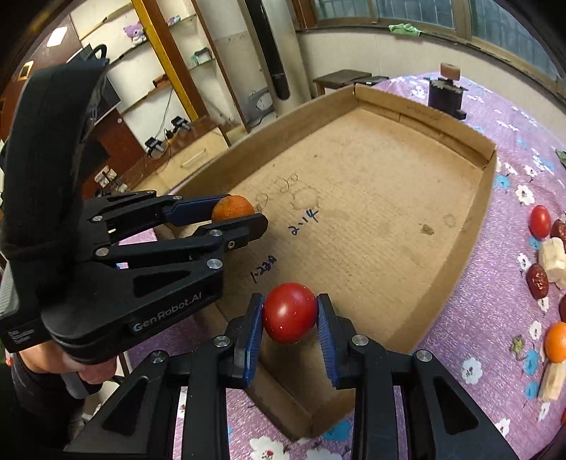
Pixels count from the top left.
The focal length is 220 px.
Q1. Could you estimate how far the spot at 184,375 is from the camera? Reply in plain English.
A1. The camera sees the spot at 184,375 at a depth of 6.2cm.

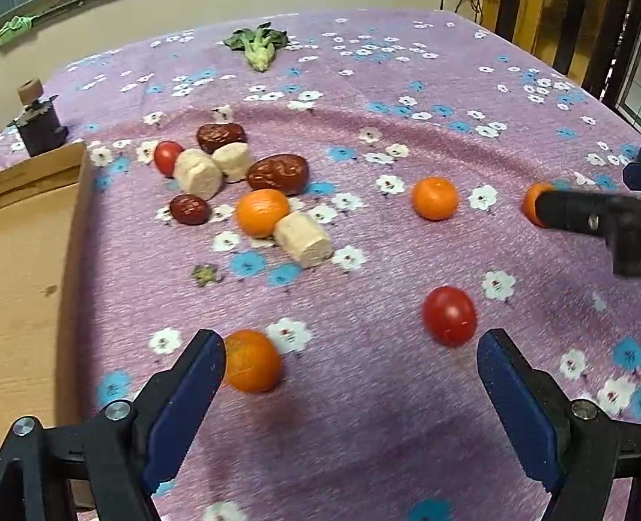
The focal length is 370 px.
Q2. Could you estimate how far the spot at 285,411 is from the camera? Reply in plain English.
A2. The camera sees the spot at 285,411 at a depth of 17.5cm.

